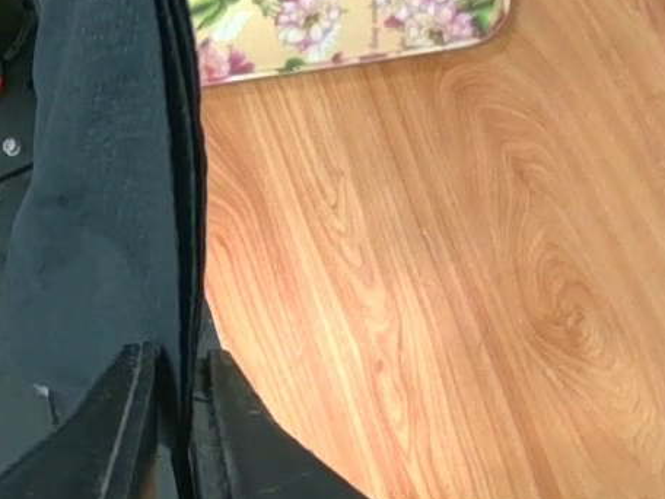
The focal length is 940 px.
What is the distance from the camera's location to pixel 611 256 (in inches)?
18.35

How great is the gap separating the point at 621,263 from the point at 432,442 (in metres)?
0.121

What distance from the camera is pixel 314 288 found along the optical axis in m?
0.492

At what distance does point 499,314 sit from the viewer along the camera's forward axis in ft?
1.538

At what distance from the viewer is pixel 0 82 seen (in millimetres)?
556

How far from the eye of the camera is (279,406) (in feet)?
1.569

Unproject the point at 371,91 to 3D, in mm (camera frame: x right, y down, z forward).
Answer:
(18, -85, 516)

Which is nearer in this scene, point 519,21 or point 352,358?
point 352,358

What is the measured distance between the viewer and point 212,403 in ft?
0.378

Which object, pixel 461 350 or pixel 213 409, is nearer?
pixel 213 409

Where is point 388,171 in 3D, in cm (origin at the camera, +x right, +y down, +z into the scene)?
(2.7, -4.0, 50.1)

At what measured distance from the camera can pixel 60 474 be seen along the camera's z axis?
0.292 feet

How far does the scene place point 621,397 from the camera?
448mm

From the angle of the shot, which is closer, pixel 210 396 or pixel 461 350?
pixel 210 396

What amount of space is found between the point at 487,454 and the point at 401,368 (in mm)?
56

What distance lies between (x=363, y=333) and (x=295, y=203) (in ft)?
0.263

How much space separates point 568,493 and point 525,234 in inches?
4.83

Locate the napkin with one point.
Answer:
(117, 110)
